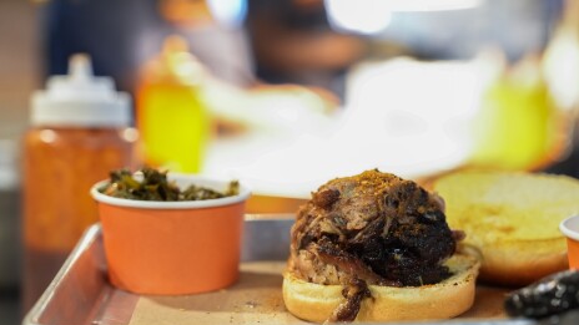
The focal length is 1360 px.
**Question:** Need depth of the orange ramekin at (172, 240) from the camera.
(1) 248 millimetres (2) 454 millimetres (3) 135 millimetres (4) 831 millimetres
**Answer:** 4

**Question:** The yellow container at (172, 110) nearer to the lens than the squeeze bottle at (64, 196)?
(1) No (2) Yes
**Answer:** 1

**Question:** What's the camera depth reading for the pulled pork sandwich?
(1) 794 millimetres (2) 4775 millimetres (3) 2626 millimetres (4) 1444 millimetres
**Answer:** 1

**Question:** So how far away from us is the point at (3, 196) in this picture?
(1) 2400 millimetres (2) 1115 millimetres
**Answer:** 2

